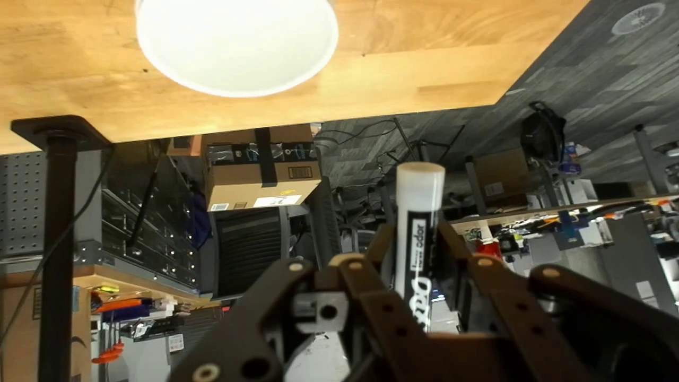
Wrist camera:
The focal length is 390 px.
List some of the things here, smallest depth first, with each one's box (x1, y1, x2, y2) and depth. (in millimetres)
1. cardboard box: [2, 285, 92, 382]; 915 mm
2. cardboard box: [202, 124, 321, 211]; 1215 mm
3. black backpack: [520, 101, 567, 163]; 3191 mm
4. cardboard box: [475, 148, 536, 202]; 3762 mm

